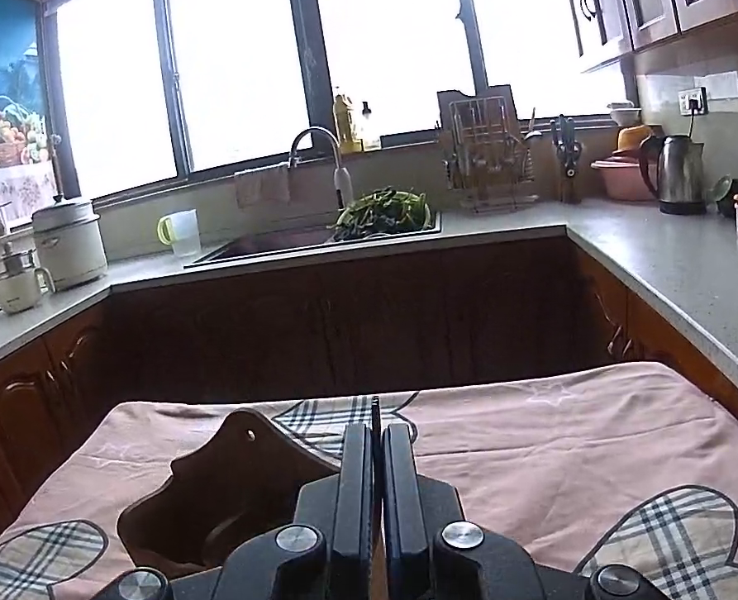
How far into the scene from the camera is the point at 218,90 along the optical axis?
80.87 inches

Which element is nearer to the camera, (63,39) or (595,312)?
(595,312)

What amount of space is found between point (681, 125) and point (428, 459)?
1.591 m

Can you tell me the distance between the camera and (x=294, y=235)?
178.7 cm

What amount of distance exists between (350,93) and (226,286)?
1020 millimetres

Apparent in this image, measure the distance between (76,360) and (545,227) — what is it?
139.9 cm

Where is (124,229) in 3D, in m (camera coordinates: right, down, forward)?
(-1.100, -0.320, 2.094)

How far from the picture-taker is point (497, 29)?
72.17 inches

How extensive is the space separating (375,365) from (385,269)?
295mm

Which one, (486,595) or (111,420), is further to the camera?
(111,420)

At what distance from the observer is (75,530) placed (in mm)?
433

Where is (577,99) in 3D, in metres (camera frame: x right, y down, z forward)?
(0.849, -0.819, 1.844)

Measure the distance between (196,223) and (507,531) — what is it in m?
1.718

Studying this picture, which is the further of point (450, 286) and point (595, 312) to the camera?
point (450, 286)

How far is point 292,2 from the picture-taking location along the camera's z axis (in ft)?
6.202

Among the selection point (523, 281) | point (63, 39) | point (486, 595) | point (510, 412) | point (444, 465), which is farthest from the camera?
point (63, 39)

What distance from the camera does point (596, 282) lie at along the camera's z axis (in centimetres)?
106.4

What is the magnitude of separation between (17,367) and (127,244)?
43.43 inches

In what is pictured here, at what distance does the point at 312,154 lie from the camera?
6.249ft

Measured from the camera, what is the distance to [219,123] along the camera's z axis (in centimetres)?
209.8

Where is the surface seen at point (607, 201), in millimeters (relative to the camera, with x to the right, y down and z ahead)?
(800, -332, 1555)

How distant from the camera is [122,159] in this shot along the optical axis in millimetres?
2192

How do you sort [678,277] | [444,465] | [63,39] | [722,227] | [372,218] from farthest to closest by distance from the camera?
[63,39] → [372,218] → [722,227] → [678,277] → [444,465]
